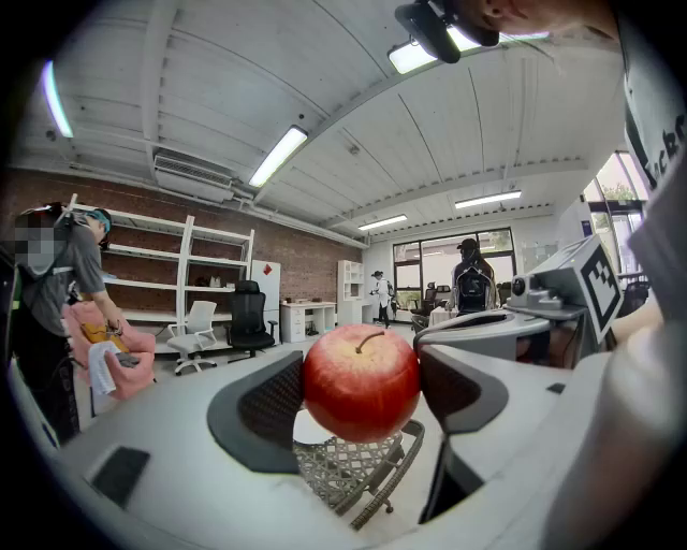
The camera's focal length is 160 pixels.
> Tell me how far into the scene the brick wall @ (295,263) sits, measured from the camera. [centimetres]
303.8 centimetres.
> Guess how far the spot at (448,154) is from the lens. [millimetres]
1488 millimetres.
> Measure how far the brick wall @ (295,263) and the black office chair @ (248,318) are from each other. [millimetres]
1551 millimetres.
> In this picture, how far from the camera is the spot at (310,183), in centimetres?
213.5 centimetres.
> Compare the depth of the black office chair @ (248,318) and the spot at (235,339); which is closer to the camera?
The spot at (235,339).
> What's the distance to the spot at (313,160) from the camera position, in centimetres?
169.5 centimetres.
